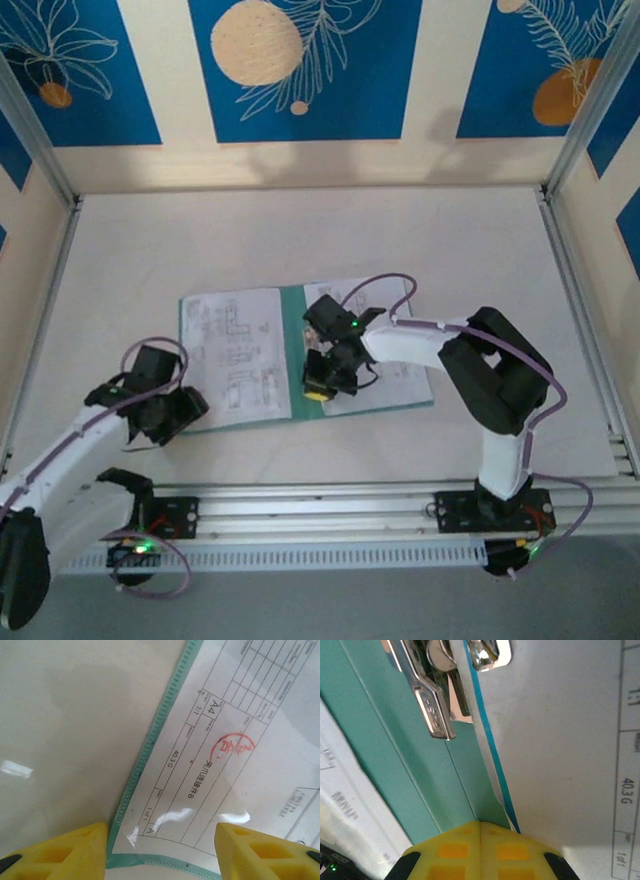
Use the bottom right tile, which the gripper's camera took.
Operator: whats the distance to the metal clip at pixel column 432, row 705 from the gripper fingers
A) 0.065 m
B) 0.097 m
Robot: A) 0.065 m
Operator: whats the distance to the folder at pixel column 420, row 765 from the gripper fingers
A) 0.042 m
B) 0.063 m
Robot: A) 0.042 m
Operator: whats the distance to the blue-edged sheet at pixel column 560, row 740 from the gripper fingers
A) 0.031 m
B) 0.063 m
Robot: B) 0.063 m
